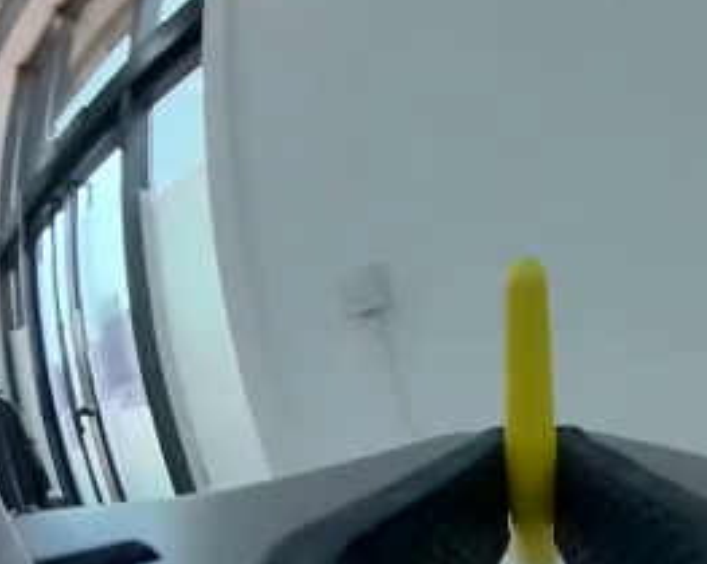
Which of the surface at column 560, row 84 and the surface at column 254, row 463 is at the greater distance from the camera? Answer: the surface at column 254, row 463
Which of the surface at column 173, row 124 and the surface at column 434, row 361 is at the greater distance from the camera? Answer: the surface at column 173, row 124
Which of the surface at column 181, row 275 and the surface at column 423, row 280 is at the greater distance from the camera? Answer: the surface at column 181, row 275
The surface at column 256, row 183 is how far from the camera? Answer: around 95.9 cm
How far off is the surface at column 560, row 84 from the surface at column 256, row 183? Answer: around 68.4 cm
How far is the surface at column 254, row 463 to the surface at column 173, row 124? Answer: around 146.4 cm
how far apart the surface at column 434, row 361 and the surface at column 423, row 280 Answer: around 14.0 cm
